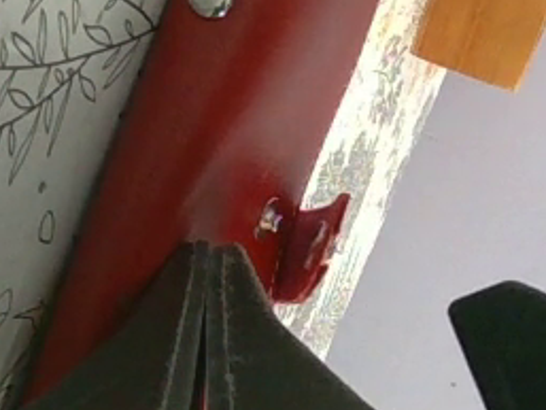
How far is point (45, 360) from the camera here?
13.4 centimetres

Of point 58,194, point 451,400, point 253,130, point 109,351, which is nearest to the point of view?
point 109,351

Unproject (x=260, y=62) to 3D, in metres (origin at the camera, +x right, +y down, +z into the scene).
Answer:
(-0.002, -0.021, 0.132)

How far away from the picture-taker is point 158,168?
0.128m

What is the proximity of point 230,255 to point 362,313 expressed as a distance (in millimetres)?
515

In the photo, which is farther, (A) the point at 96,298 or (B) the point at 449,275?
(B) the point at 449,275

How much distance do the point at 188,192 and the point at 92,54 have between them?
2.7cm

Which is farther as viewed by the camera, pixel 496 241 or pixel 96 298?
pixel 496 241

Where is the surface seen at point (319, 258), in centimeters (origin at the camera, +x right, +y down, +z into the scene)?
(0.9, 1.1, 19.1)

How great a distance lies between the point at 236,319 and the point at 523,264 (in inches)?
22.01

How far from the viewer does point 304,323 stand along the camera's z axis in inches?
16.95

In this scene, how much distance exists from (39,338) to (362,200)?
12.61 inches

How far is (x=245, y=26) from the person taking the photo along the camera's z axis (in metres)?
0.127

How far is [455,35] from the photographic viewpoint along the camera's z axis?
0.387 metres

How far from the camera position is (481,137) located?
2.157ft

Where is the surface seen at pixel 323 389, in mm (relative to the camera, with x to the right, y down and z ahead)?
(5, 17, 89)

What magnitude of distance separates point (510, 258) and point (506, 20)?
0.961ft

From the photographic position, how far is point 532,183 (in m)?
0.648

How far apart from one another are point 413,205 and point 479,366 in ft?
1.666

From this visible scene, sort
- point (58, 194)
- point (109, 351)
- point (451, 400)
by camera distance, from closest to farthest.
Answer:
1. point (109, 351)
2. point (58, 194)
3. point (451, 400)

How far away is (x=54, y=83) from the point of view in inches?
4.21

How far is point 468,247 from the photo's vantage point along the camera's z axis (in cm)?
64.4
